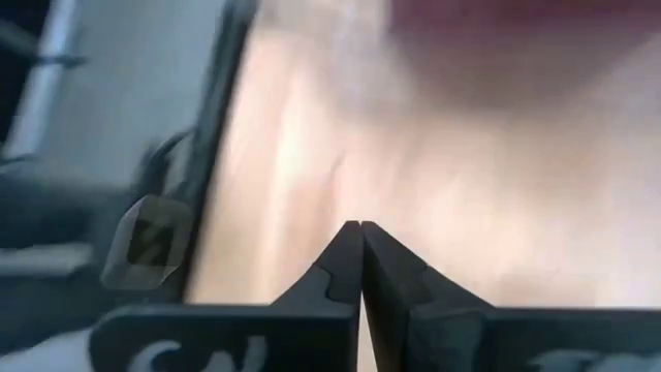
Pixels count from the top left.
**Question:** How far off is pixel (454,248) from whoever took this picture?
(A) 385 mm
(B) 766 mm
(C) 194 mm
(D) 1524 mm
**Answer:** C

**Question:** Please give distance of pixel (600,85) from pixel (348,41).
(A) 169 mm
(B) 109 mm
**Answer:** A

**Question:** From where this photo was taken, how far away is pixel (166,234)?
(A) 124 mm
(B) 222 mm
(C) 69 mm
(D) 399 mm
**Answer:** B

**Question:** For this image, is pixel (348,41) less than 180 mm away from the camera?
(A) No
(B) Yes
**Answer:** A

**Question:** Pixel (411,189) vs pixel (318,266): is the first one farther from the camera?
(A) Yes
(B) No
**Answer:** A

